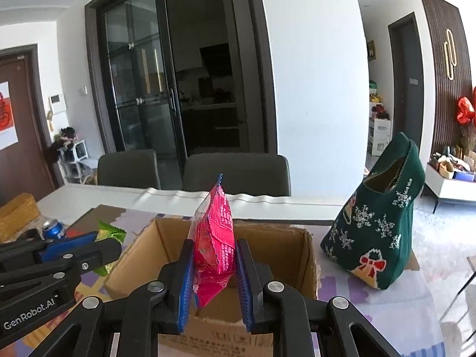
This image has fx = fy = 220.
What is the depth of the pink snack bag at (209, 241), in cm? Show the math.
Actual span ≈ 2.0 cm
Opposite edges: (194, 243), (234, 239)
Span in the image = √((234 − 194)² + (243 − 239)²) = 40 px
Distance = focal length × actual span / span in the image = 220 × 2.0 / 40 = 11.0 cm
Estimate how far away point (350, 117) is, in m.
1.063
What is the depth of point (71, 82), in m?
1.648
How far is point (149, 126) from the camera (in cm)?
172.4
